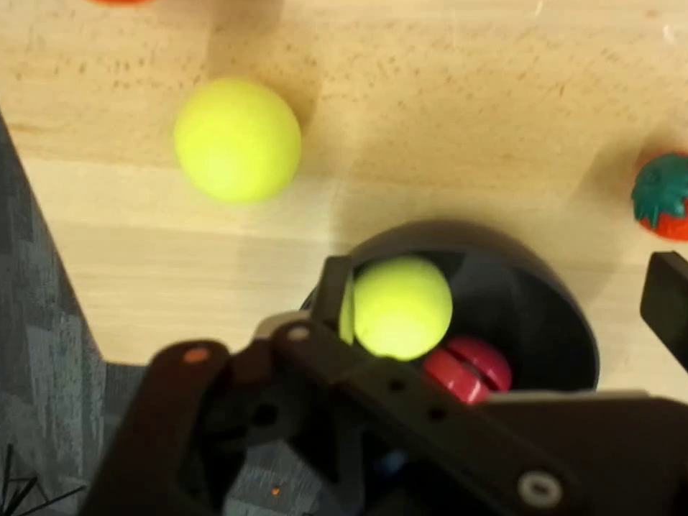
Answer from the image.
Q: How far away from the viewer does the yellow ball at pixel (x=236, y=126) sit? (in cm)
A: 23.3 centimetres.
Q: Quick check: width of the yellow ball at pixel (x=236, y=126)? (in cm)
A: 5.6 centimetres.
